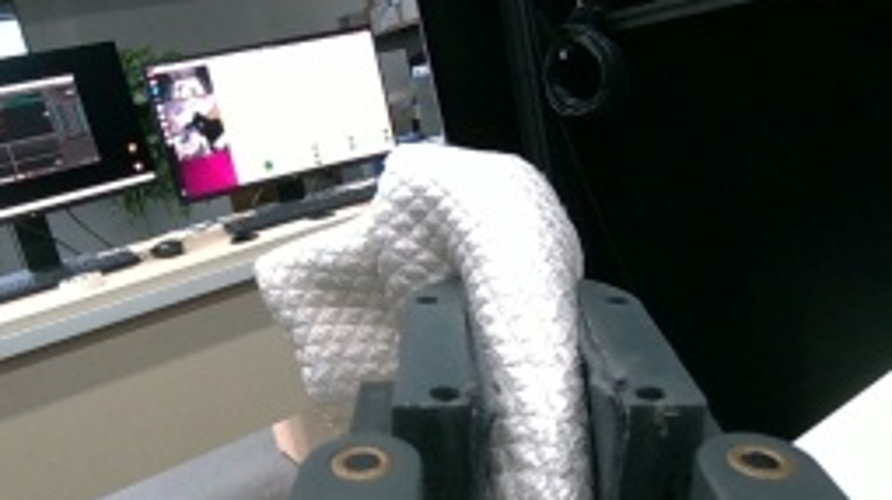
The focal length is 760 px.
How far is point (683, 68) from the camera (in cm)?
132.9
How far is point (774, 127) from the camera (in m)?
1.237
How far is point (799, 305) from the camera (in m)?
1.304
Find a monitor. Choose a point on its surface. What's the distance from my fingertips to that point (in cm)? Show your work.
Where the fingertips would meet: pixel (521, 340), depth ≈ 11.4 cm
Monitor: pixel (271, 110), depth ≈ 198.0 cm
Forward = object depth - fingertip depth = 198.0 - 11.4 = 186.6 cm
Right of the fingertips ≈ -49.5 cm
Down from the fingertips ≈ -47.9 cm
Total distance = √(forward² + right² + down²) = √(186.6² + (-49.5)² + (-47.9)²) = 198.9 cm
